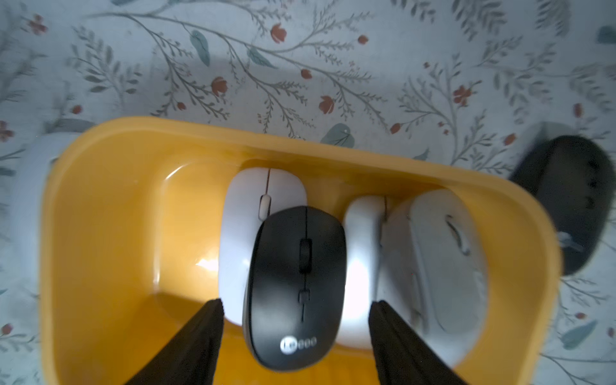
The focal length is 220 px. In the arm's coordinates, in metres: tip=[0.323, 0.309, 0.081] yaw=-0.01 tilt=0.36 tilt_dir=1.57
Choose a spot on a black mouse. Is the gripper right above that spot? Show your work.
Black mouse: pixel (297, 283)
Where the gripper would land: (300, 287)
Error right in the image ≈ -0.002 m
Error up in the image ≈ 0.002 m
Image right, in the arm's axes = (cos(yaw), sin(yaw)) = (cos(-0.01), sin(-0.01)) = (1.000, -0.010)
Image up, in the arm's axes = (-sin(yaw), cos(yaw)) = (0.010, 1.000)
Move = error right × image right + error up × image up = -0.002 × (1.000, -0.010) + 0.002 × (0.010, 1.000) = (-0.002, 0.002) m
New position = tip + move = (0.323, 0.309) + (-0.002, 0.002) = (0.321, 0.311) m
Length of the move = √((-0.002)² + 0.002²) = 0.003 m
Lined up (within 0.02 m)? 0.003 < 0.02, so yes
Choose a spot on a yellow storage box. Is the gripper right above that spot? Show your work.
Yellow storage box: pixel (100, 199)
Where the gripper would land: (300, 287)
Error right in the image ≈ -0.108 m
Error up in the image ≈ 0.041 m
Image right, in the arm's axes = (cos(yaw), sin(yaw)) = (cos(-0.01), sin(-0.01)) = (1.000, -0.010)
Image up, in the arm's axes = (-sin(yaw), cos(yaw)) = (0.010, 1.000)
Move = error right × image right + error up × image up = -0.108 × (1.000, -0.010) + 0.041 × (0.010, 1.000) = (-0.108, 0.042) m
New position = tip + move = (0.323, 0.309) + (-0.108, 0.042) = (0.215, 0.351) m
Length of the move = √((-0.108)² + 0.042²) = 0.116 m
Lined up (within 0.02 m)? 0.116 ≥ 0.02, so no
